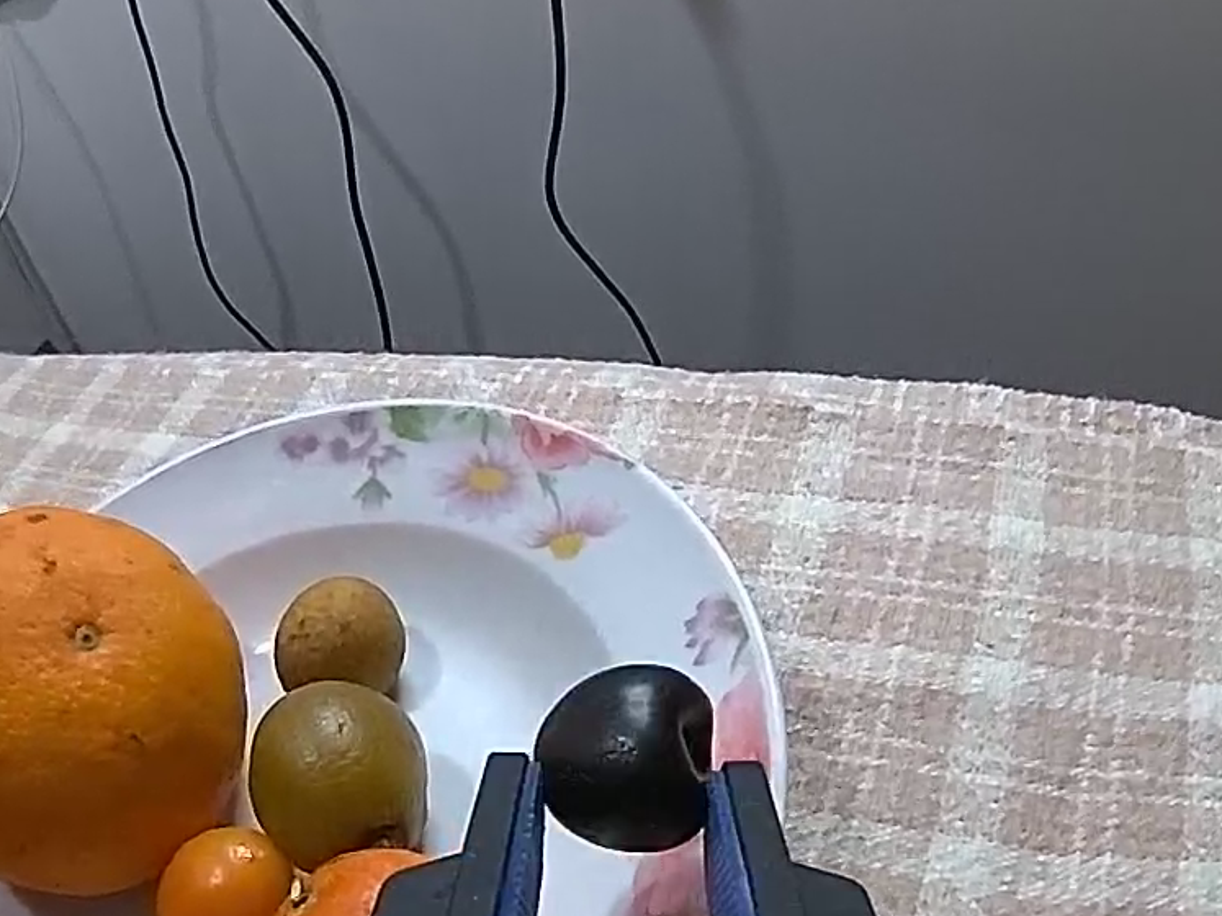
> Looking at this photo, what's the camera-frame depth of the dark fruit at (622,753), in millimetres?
117 millimetres
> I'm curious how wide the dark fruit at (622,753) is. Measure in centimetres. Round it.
2 centimetres
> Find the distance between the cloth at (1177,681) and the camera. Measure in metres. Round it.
0.17 metres
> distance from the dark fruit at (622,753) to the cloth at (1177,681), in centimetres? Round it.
12 centimetres
